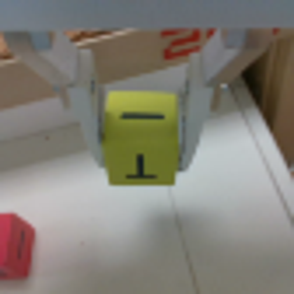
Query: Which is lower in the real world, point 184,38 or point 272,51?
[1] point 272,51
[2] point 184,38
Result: [1]
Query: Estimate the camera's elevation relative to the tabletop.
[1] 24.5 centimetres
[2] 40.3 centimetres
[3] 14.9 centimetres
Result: [1]
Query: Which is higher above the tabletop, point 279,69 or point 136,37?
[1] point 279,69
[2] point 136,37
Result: [2]
